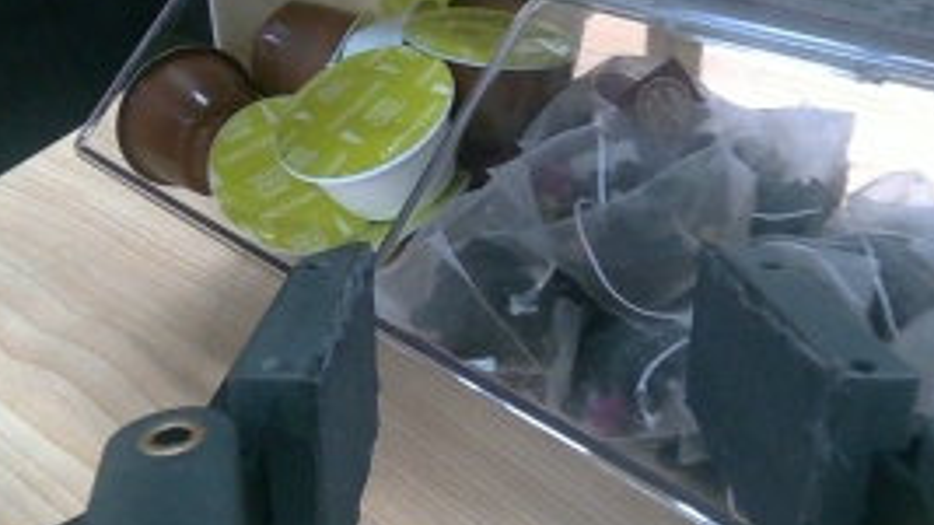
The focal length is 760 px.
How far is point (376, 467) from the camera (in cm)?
23.9
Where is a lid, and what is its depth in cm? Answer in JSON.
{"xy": [372, 106], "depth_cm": 21.0}
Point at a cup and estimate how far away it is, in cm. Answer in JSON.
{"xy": [299, 36], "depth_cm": 26.3}
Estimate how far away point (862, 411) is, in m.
0.07
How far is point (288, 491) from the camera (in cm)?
7.3
